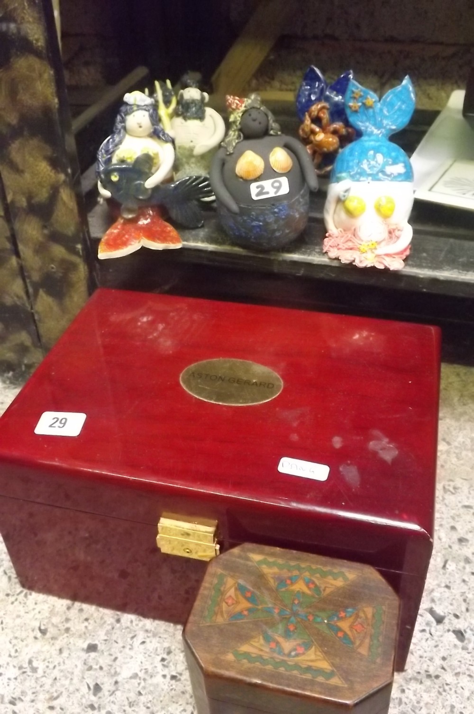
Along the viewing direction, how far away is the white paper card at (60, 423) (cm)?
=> Roughly 71.6 centimetres.
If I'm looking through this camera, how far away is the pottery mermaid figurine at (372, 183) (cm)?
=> It's about 82.0 centimetres away.
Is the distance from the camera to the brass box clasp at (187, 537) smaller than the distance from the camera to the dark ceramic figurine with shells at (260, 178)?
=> Yes.
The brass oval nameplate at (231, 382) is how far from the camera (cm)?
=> Depth: 74.3 centimetres.
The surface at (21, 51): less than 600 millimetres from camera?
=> No.
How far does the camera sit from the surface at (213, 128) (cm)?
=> Estimated at 89.3 centimetres.
